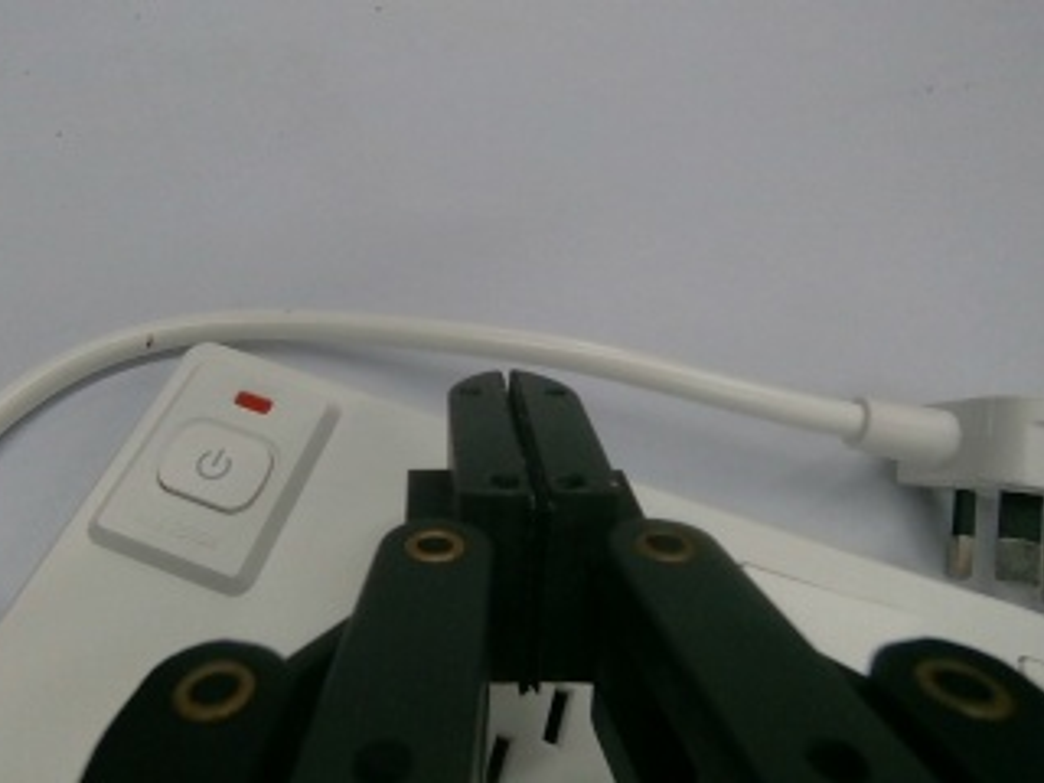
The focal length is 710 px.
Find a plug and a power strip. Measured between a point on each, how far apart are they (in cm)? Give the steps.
Plug: pixel (1042, 448), depth ≈ 12.3 cm
Power strip: pixel (216, 546), depth ≈ 11.3 cm
Offset in the image plane ≈ 14.2 cm
Depth offset = 12.3 - 11.3 = 1.0 cm
Straight-line distance = √(offset in the image plane² + depth offset²) = √(14.2² + 1.0²) = 14.2 cm
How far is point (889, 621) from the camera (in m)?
0.113
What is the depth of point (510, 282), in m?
0.183
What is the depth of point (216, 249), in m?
0.184
